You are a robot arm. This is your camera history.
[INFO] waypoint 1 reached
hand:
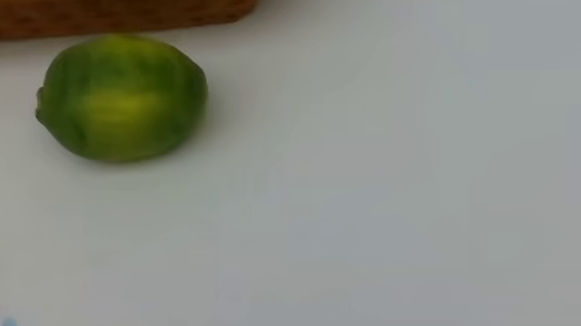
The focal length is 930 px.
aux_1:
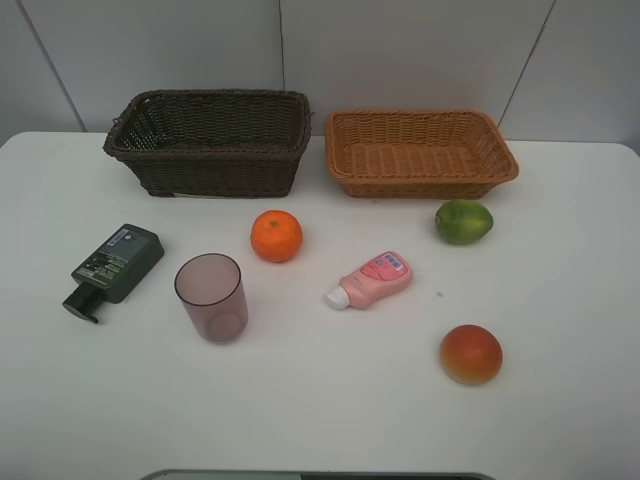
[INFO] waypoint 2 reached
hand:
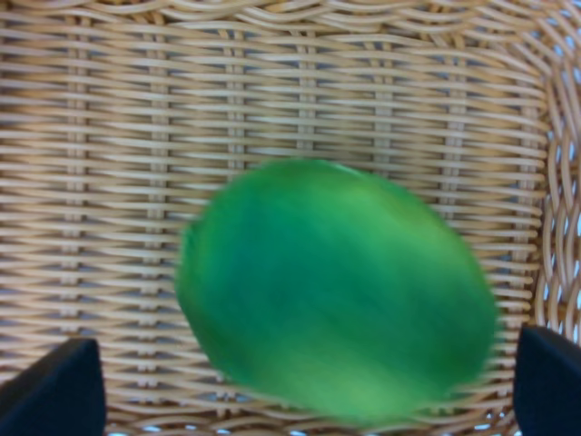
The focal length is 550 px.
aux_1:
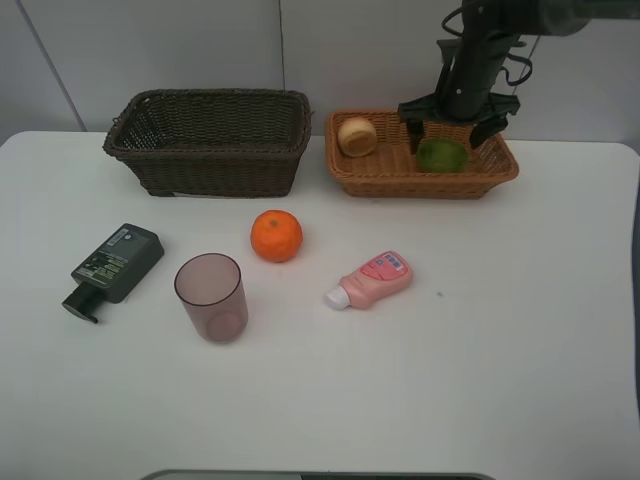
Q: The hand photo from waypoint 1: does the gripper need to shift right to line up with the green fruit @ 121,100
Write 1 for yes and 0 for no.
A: 0
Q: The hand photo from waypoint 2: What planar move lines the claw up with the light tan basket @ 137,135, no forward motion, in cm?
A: left by 5.6, up by 3.0
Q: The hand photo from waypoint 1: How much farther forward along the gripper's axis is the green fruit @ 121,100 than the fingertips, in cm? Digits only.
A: 31.8
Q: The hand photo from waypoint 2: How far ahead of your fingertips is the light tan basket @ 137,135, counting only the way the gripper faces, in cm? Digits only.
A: 8.4
